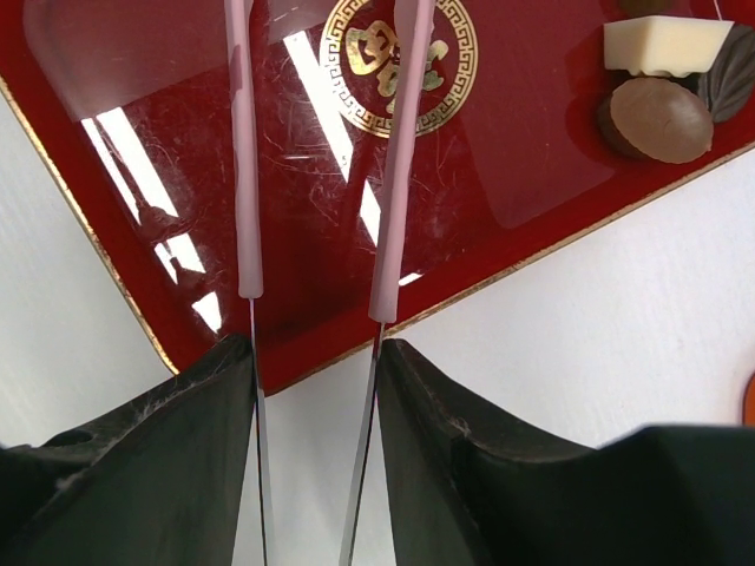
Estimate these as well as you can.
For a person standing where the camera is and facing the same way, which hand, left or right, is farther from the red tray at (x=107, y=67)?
right
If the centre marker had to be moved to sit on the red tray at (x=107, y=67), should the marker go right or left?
left
